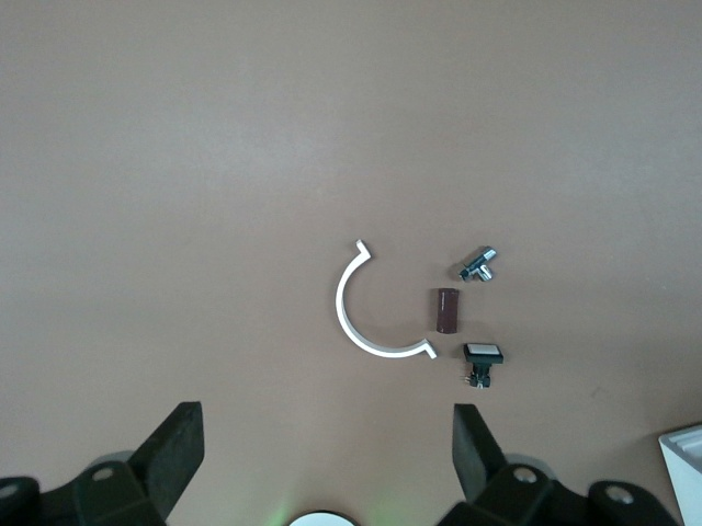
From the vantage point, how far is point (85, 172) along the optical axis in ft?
2.086

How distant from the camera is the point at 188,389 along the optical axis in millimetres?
675

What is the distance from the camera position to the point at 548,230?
0.594m

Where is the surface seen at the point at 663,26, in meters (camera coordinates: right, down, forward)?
(0.398, -0.311, 0.545)

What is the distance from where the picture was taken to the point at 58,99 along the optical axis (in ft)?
2.042

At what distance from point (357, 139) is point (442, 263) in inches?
8.41

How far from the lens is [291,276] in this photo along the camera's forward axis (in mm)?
634

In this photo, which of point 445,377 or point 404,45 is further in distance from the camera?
point 445,377

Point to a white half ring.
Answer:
(352,335)

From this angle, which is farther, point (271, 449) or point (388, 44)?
point (271, 449)

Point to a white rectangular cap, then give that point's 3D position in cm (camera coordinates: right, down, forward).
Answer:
(483, 349), at (18.5, 11.7, 60.9)

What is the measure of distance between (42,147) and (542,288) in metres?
0.770

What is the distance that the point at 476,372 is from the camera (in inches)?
24.24

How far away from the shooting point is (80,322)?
2.207 feet

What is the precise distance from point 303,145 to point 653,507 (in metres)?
0.576

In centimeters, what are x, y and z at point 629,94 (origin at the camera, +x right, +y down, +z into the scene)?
(36.5, -23.0, 56.0)

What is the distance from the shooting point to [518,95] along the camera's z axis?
57.1 centimetres

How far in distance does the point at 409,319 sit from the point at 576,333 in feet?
0.791

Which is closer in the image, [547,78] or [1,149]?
[547,78]
